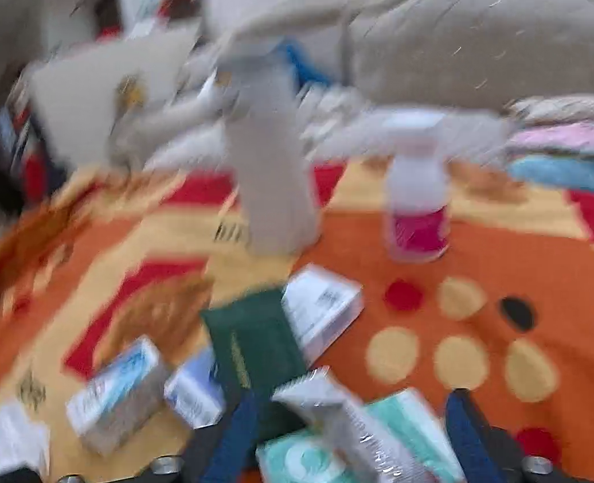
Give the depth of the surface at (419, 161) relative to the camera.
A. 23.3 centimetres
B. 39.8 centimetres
A.

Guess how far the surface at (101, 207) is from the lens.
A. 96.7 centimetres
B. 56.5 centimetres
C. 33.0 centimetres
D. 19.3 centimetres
B.

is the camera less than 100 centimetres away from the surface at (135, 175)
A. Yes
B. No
A.

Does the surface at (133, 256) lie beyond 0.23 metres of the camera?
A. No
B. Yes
B.

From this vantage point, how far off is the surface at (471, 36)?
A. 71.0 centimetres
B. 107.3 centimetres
B.

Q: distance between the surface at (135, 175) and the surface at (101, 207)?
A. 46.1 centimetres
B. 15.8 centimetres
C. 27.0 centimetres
B.

